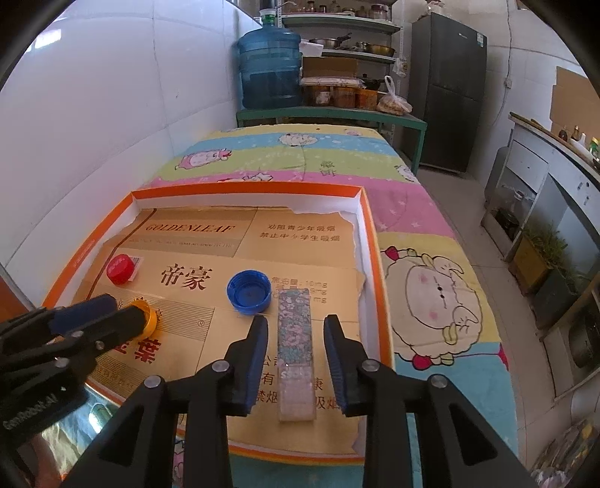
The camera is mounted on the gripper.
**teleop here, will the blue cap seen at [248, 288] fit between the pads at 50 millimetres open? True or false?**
True.

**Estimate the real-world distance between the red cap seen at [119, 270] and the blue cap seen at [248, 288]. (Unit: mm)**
129

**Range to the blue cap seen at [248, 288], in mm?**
163

